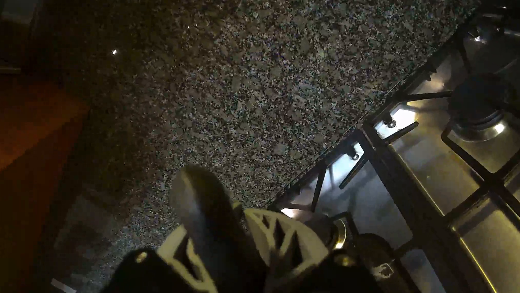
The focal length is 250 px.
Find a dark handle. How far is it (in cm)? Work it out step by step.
Position in the image: (231, 265)
Edge pixels: (202, 260), (247, 236)
Size in pixels = √((247 - 202)² + (260 - 236)²) = 51 px
True size ≈ 1.6 cm
Distance from the camera = focal length × true size / size in pixels = 250 × 1.6 / 51 = 7.8 cm
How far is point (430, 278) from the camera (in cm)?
20.3
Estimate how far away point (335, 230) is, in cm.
35.7
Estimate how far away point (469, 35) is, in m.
0.329
